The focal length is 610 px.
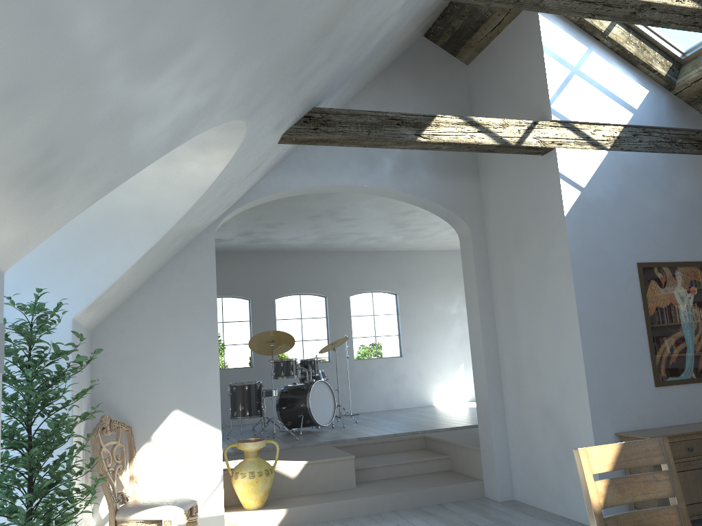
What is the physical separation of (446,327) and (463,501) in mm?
5862

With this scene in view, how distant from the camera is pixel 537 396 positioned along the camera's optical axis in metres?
5.47

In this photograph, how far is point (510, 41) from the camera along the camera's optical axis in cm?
579

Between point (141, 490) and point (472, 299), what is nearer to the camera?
point (141, 490)

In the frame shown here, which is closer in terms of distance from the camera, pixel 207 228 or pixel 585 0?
pixel 585 0

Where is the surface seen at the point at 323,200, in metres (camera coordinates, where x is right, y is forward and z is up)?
(-0.35, 7.66, 0.79)

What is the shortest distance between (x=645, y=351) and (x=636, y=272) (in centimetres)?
67

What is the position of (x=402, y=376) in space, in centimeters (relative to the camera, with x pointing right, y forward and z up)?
(95, 1120, -209)

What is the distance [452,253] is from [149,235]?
28.3ft

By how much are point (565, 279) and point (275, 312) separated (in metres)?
6.47

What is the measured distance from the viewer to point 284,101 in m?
3.53

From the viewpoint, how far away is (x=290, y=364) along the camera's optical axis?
8284 mm

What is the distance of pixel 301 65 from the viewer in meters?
3.14

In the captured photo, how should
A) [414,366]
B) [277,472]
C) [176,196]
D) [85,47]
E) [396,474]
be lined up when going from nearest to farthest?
[85,47], [176,196], [277,472], [396,474], [414,366]

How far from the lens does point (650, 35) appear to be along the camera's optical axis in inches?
217

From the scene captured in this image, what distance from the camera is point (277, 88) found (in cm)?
313

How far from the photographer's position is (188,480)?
5.02 metres

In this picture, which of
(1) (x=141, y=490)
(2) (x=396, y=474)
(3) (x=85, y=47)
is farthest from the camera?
(2) (x=396, y=474)

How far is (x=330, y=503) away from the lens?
5.59m

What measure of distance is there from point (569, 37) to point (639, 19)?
2353 millimetres

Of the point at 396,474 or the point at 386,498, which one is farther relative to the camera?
the point at 396,474

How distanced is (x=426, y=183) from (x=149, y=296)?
2.88 meters

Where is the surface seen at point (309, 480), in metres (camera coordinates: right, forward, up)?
(-0.41, 6.02, -2.15)
